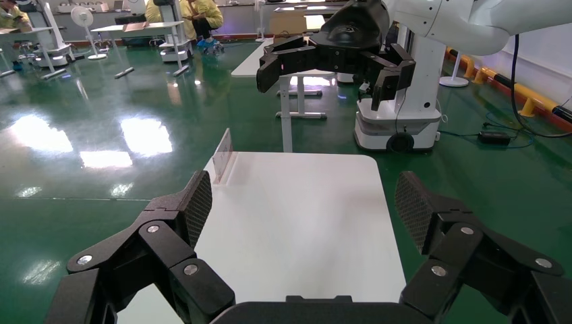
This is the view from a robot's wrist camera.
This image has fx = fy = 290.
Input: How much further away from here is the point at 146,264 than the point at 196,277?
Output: Approximately 2.1 cm.
